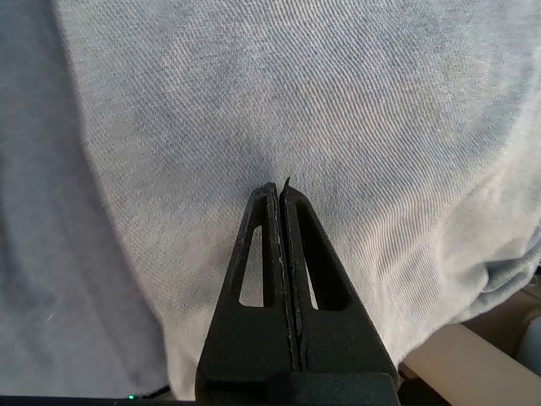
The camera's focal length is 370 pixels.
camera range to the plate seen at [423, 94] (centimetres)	plate not found
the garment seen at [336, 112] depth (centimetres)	13.6
